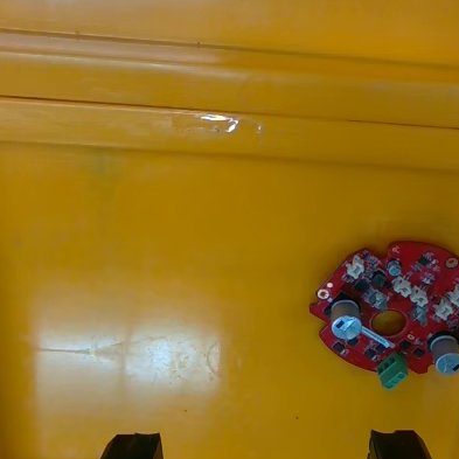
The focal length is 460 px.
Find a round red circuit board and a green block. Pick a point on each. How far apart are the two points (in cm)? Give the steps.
Round red circuit board: at (429, 290), depth ≈ 24.4 cm
Green block: at (394, 370), depth ≈ 26.1 cm
Gap across the image ≈ 5.0 cm
Depth gap = 26.1 − 24.4 = 1.7 cm
Straight-line distance = √(gap across the image² + depth gap²) = √(5.0² + 1.7²) = 5.3 cm
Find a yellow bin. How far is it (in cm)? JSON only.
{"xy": [186, 116], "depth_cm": 15.7}
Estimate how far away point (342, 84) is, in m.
0.155
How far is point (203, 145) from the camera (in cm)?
16.1
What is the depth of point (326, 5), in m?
0.203
